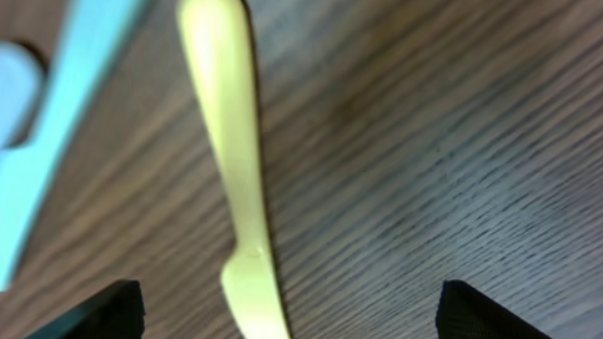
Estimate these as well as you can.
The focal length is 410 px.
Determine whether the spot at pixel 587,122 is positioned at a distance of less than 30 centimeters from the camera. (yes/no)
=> yes
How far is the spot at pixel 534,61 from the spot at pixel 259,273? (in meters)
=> roughly 0.122 meters
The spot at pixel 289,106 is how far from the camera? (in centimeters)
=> roughly 14.1 centimeters
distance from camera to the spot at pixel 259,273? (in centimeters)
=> roughly 16.2 centimeters
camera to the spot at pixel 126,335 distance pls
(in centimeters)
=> roughly 8.8 centimeters
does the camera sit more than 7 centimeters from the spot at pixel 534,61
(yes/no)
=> yes
